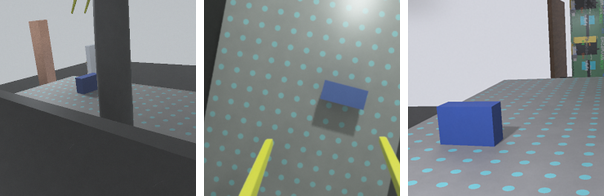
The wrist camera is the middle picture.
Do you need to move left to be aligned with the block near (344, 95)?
no
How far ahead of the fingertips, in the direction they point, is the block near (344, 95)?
about 21.7cm
